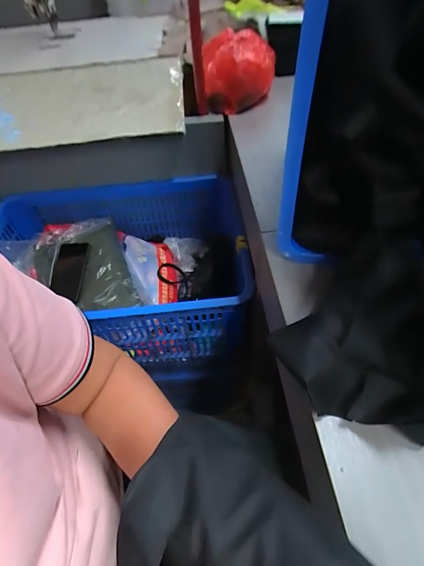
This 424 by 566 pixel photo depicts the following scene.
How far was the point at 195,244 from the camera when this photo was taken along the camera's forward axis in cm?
96.1

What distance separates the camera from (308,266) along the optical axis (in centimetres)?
45.1

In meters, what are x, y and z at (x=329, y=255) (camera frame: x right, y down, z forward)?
(0.154, -0.036, 0.429)

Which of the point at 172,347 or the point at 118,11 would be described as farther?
the point at 118,11

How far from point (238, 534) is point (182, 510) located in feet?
0.126

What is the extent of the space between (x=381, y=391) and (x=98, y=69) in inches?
38.81

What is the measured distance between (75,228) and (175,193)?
0.903ft

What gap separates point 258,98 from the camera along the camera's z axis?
2.557ft

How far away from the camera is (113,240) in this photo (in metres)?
0.857

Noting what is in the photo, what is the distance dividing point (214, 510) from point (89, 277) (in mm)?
658

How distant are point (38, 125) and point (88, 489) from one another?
2.941 ft

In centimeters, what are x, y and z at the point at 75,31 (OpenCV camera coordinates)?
(-45.9, -84.7, 110.2)

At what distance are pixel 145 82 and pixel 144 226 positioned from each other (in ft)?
1.173

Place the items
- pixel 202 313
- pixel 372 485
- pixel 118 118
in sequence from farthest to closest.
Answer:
pixel 118 118, pixel 202 313, pixel 372 485

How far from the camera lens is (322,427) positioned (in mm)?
330

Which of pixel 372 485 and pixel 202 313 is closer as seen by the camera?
pixel 372 485

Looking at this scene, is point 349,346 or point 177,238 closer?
point 349,346

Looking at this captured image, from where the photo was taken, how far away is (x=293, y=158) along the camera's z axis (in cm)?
36.9

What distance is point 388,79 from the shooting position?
10.55 inches

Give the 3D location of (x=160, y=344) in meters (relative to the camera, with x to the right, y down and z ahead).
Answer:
(-0.114, 0.137, 0.726)

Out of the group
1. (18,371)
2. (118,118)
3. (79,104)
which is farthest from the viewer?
(79,104)

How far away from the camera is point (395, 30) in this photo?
0.890ft

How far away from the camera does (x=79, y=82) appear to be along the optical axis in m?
0.893
